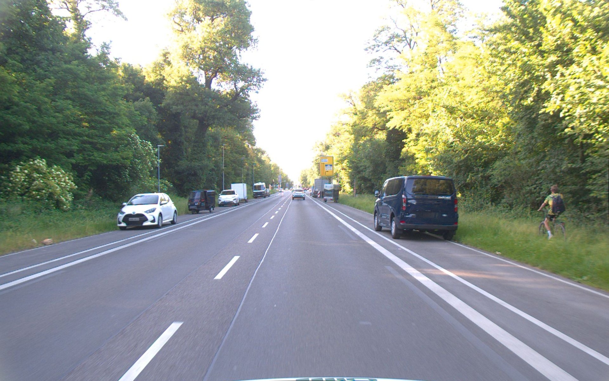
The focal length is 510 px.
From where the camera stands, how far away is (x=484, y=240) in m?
14.8

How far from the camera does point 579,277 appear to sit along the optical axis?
9808mm

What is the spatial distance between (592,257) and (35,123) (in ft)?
92.2

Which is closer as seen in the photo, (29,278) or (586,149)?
(29,278)

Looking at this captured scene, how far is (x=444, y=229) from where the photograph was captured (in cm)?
1682

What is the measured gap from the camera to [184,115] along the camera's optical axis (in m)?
65.6

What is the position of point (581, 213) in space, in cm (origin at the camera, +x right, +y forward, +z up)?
(1007, 1895, -90)

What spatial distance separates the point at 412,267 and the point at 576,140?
12306 millimetres

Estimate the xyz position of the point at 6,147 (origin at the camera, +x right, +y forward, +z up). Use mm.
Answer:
(-14983, 25317, 1880)

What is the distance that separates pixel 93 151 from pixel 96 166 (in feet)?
3.03

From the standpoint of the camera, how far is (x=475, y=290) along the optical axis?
8.07m

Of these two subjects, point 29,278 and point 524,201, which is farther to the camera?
point 524,201

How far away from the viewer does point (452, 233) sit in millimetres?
16400

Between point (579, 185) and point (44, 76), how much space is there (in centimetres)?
2766

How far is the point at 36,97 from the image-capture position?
2572 cm

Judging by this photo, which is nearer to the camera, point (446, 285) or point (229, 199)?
point (446, 285)

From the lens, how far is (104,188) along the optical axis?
3489 cm

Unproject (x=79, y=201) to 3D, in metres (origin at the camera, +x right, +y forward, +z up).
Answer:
(-13.87, 30.85, -0.78)

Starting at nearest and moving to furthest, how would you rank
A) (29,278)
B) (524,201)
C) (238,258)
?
(29,278) → (238,258) → (524,201)

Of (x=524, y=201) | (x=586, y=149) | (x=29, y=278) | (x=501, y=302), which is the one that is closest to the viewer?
(x=501, y=302)

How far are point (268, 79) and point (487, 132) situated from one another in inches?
1385

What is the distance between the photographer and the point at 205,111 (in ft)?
188

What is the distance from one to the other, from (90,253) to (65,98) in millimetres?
19333
